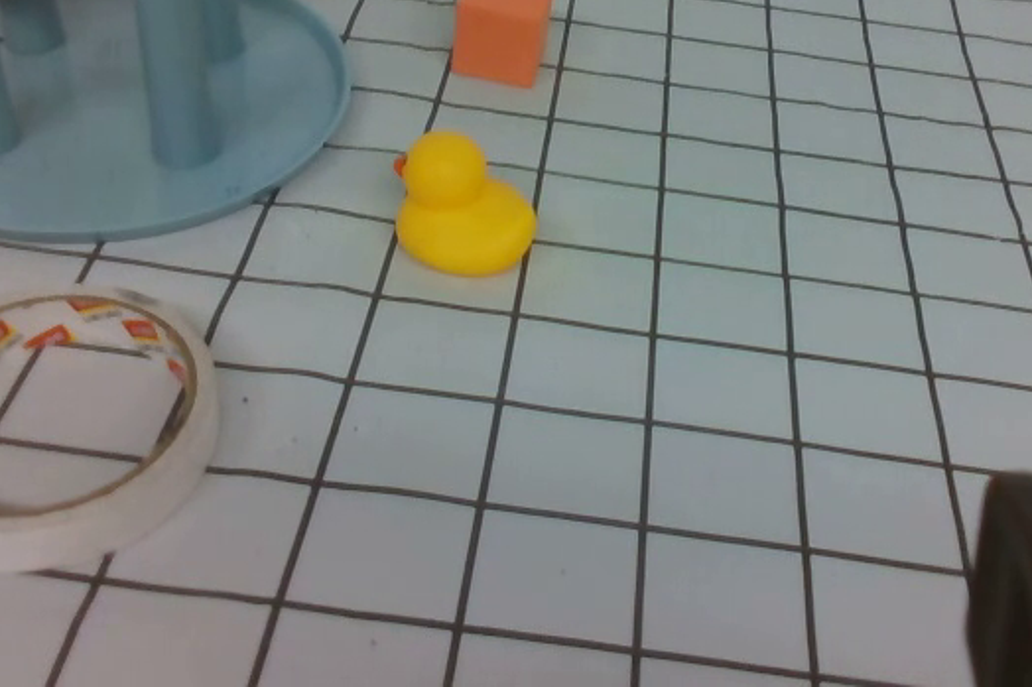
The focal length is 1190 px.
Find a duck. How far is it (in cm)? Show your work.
Position in the image: (465, 223)
Edge pixels: (404, 155), (505, 270)
Size in the image = sqrt((505 - 404)^2 + (270 - 155)^2) = 153 px
Actual size: about 5.4 cm
Distance from the camera = focal length * actual size / size in the image = 1190 * 5.4 / 153 = 42.0 cm
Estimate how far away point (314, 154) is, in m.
0.460
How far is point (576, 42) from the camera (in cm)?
54.1
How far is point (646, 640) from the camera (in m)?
0.326
